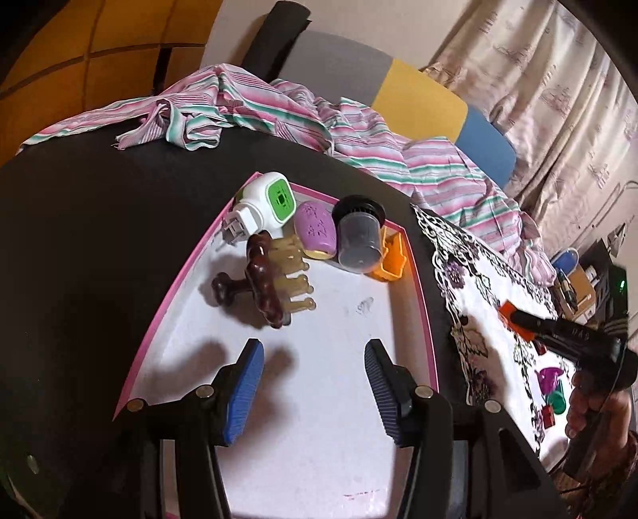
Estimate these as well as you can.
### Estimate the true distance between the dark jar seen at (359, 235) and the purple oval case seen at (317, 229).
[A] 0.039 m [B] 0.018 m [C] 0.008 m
A

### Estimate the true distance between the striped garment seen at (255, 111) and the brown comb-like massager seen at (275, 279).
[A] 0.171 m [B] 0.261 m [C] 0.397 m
C

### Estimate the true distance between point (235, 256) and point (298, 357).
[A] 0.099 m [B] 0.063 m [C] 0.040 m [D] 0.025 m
A

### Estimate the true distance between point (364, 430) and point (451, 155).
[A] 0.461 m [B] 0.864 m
B

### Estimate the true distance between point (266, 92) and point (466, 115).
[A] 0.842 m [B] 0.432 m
A

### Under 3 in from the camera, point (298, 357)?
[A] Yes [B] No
B

